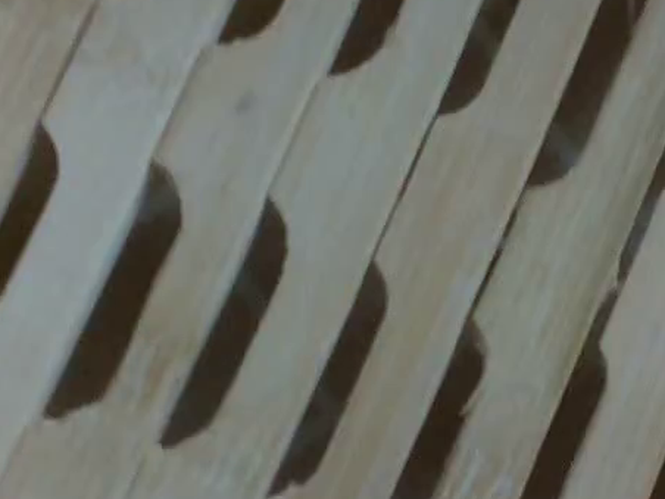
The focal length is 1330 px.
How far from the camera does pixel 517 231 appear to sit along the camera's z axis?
16.5cm

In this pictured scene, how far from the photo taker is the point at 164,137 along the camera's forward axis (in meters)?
0.169

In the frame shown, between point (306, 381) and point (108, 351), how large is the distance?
0.024 m

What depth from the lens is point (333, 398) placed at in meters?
0.161

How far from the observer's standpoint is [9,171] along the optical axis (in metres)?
0.165

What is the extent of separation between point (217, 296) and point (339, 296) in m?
0.015

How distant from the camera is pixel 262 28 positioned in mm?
172

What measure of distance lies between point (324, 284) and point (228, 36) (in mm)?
34

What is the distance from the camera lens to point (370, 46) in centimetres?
17.2

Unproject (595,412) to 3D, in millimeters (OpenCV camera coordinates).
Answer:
(32, 20, 158)

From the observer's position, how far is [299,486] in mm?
159

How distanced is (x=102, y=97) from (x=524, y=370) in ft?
0.204

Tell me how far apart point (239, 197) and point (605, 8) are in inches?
2.09

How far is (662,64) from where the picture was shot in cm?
16.7

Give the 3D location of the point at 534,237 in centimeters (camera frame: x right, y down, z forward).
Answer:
(2.5, -0.2, 16.5)

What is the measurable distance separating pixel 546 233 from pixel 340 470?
0.039 m

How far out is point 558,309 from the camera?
0.162 meters

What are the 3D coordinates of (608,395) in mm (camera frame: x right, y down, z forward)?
(33, 18, 158)
